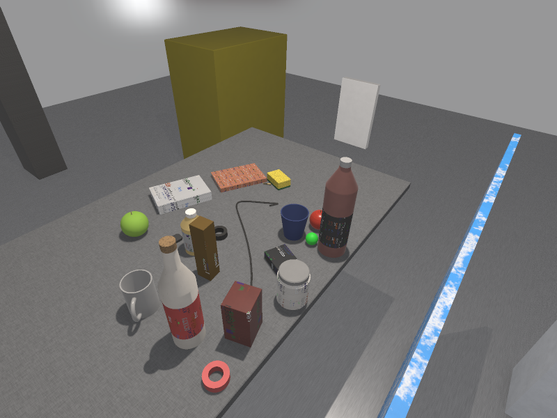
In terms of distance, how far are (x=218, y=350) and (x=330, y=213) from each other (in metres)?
0.446

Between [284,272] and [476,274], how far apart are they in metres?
1.915

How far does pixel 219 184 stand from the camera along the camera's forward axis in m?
1.279

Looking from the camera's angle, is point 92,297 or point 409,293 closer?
point 92,297

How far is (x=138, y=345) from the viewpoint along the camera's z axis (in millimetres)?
762

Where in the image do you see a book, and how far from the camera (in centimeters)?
(238, 177), 132.3 centimeters

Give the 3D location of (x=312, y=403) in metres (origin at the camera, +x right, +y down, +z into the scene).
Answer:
(0.156, 0.898, 1.531)

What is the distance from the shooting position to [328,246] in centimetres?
98.1

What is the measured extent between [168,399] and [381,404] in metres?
1.226

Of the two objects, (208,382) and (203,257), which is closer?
(208,382)

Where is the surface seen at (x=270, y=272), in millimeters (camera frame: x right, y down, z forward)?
(-23, 183, 949)

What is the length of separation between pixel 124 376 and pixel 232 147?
1086 mm

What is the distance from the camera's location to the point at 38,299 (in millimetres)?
858

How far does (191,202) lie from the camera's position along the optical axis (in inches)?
46.72

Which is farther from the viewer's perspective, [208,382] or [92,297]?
[92,297]

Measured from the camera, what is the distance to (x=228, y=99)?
8.509ft

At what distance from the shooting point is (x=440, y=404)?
1540mm

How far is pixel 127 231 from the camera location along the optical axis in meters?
1.013

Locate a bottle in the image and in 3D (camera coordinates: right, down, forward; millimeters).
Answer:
[180, 297], at (-193, 175, 651)

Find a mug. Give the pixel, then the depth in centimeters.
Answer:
[142, 298], 78.1 centimeters
